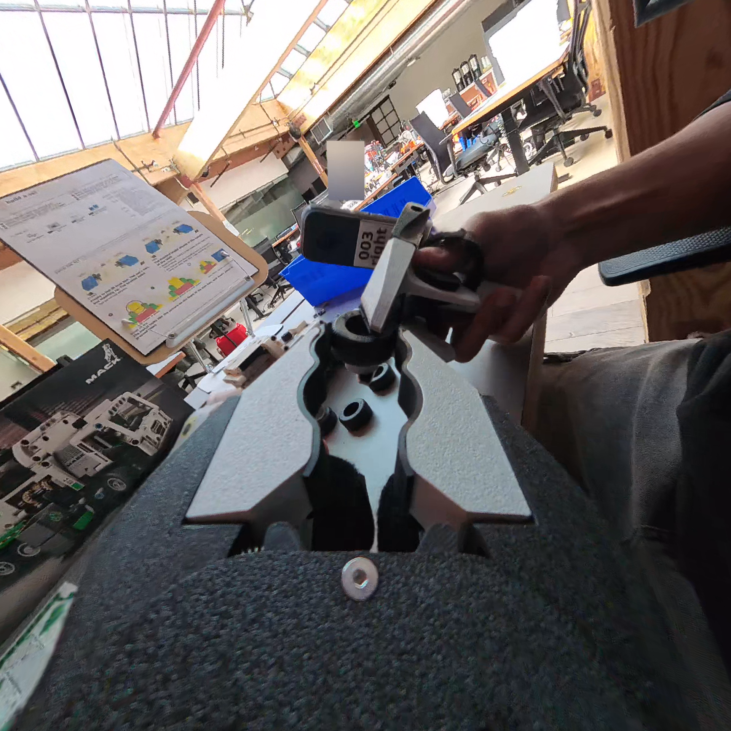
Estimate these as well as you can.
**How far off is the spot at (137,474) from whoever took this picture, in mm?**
Close to 464 millimeters.

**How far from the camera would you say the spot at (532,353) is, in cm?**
The camera is 23.1 centimeters from the spot at (532,353).

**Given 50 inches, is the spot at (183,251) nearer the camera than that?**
Yes

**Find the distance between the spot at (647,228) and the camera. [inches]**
It's about 8.7 inches away.

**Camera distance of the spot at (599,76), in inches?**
It's about 123.7 inches away.

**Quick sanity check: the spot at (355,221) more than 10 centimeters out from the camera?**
Yes

